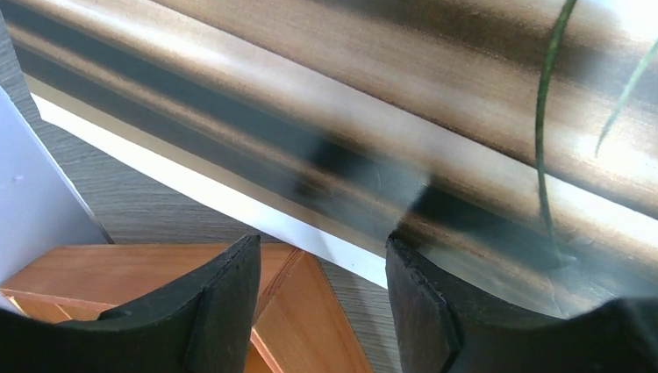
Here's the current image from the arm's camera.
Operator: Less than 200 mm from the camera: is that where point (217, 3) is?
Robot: Yes.
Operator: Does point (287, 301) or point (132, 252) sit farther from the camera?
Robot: Point (132, 252) sits farther back.
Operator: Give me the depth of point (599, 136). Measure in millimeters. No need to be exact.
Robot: Close to 101 mm.
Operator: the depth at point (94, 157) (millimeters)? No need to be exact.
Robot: 214 mm.
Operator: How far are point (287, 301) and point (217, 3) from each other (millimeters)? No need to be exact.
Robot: About 118 mm.
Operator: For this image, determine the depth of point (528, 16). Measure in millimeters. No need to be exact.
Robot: Roughly 93 mm.
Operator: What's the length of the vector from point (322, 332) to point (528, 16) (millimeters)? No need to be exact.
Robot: Around 153 mm.
